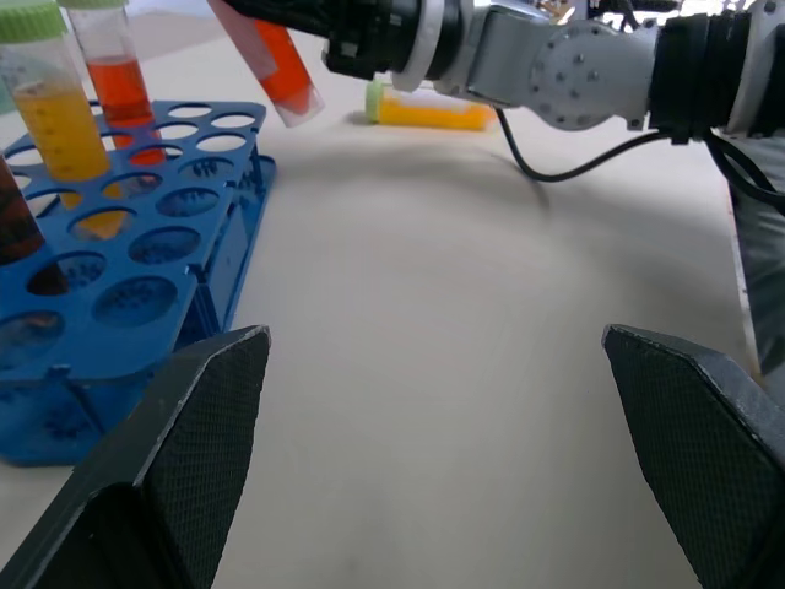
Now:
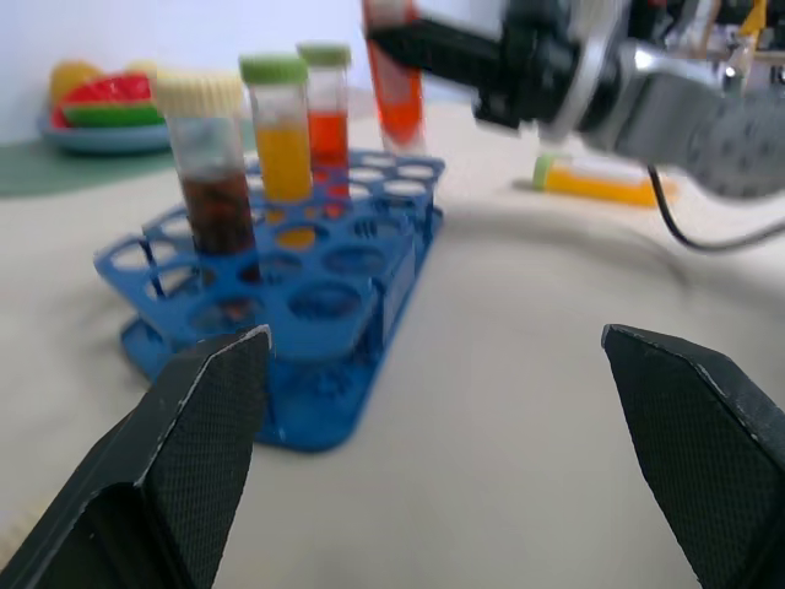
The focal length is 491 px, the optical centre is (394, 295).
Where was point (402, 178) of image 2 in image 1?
[219, 130]
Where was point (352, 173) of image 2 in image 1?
[160, 131]
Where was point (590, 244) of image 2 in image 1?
[424, 179]
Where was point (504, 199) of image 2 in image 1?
[340, 135]
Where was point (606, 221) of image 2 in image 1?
[439, 151]
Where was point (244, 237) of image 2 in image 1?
[27, 236]
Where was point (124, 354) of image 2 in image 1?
out of view
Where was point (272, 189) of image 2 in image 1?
[58, 168]
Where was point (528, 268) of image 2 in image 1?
[365, 213]
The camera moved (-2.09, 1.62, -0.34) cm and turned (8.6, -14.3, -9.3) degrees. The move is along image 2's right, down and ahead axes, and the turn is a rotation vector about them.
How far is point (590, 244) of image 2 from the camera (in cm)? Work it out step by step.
Same point in image 1: (424, 179)
Lens distortion: small
With the camera's turn undone = (424, 179) rotated by (-8.6, 14.3, 9.3) degrees = (562, 267)
Parallax in x = 562 - 590 = -28 px
Pixels from centre = 562 - 394 = 168 px
Depth = (focal length * move right - pixels from centre * move ahead) / parallax = (491 * (-2.09) - 168 * (-0.34)) / (-28) = (-1026.19 - (-57.12)) / (-28) = -969.07 / (-28) = 34.6 cm
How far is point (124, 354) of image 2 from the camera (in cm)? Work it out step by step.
Same point in image 1: out of view, so can't triangulate
Estimated depth ~ 23.3 cm
